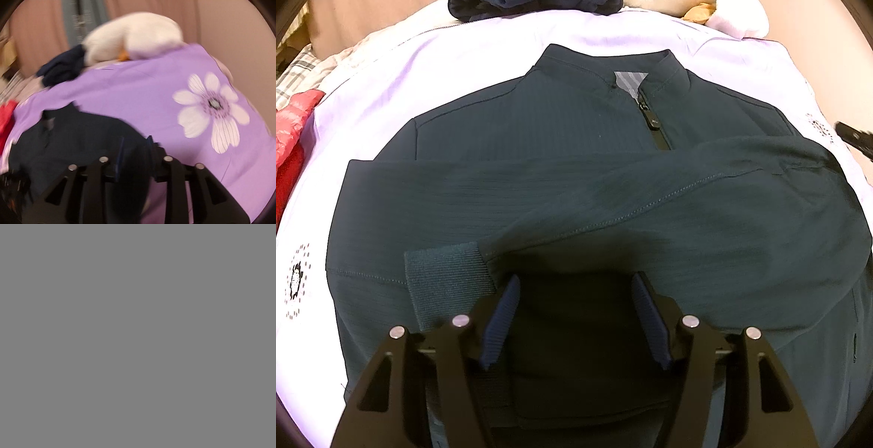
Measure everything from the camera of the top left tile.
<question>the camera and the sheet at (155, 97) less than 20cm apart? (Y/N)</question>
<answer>N.</answer>
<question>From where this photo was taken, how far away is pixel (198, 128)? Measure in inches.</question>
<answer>Around 7.7in.</answer>
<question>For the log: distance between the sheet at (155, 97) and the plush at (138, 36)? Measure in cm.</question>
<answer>Around 23.2cm.</answer>
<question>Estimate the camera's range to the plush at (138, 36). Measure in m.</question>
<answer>Around 0.308m.</answer>
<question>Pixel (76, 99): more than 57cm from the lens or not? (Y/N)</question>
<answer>N.</answer>
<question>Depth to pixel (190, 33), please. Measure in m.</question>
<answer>Around 0.777m.</answer>
